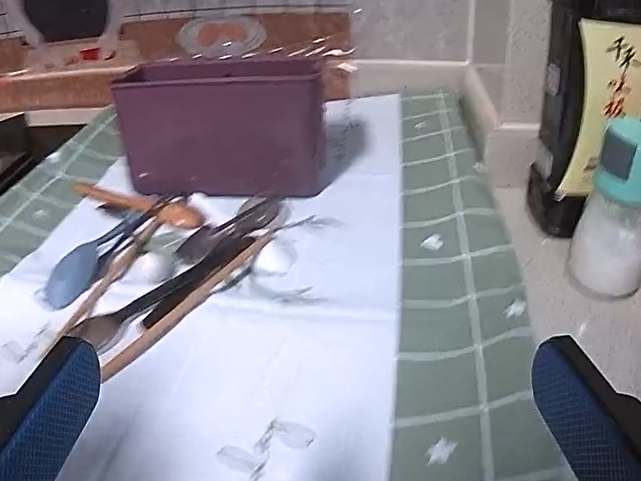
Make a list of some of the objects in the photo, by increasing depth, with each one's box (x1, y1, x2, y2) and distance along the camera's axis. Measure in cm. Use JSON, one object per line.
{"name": "metal spoon", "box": [69, 237, 254, 353], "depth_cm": 30.9}
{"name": "blue spoon", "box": [43, 201, 165, 310], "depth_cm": 34.8}
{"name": "purple plastic box", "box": [112, 58, 326, 197], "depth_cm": 42.3}
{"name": "metal spoon", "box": [174, 196, 282, 264], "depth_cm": 42.5}
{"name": "wooden spoon", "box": [74, 182, 206, 230], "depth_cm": 42.6}

